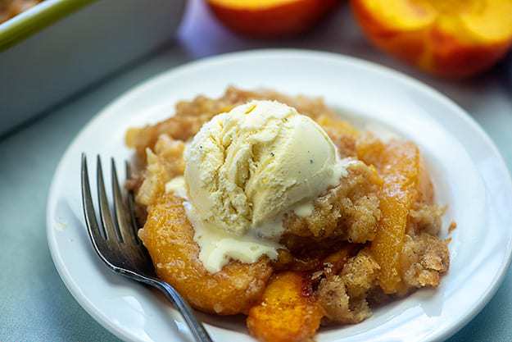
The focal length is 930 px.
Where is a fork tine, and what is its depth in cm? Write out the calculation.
Pixel: (89, 205)
Edge pixels: (82, 153), (95, 243)
Size in pixels = sqrt((95 - 82)^2 + (243 - 153)^2) = 91 px
Real size ≈ 3.2 cm
Depth = focal length * real size / size in pixels = 930 * 3.2 / 91 = 32.7 cm
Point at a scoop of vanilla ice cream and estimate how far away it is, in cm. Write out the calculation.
Pixel: (258, 166)
Edge pixels: (188, 191), (330, 140)
Size in pixels = sqrt((330 - 188)^2 + (191 - 140)^2) = 151 px
Real size ≈ 5.3 cm
Depth = focal length * real size / size in pixels = 930 * 5.3 / 151 = 32.6 cm
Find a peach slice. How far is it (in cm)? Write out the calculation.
Pixel: (394, 208)
Edge pixels: (387, 292), (399, 143)
Size in pixels = sqrt((399 - 387)^2 + (292 - 143)^2) = 149 px
Real size ≈ 5.3 cm
Depth = focal length * real size / size in pixels = 930 * 5.3 / 149 = 33.1 cm
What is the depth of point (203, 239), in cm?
32.4
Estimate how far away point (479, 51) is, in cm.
41.3
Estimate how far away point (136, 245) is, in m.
0.335
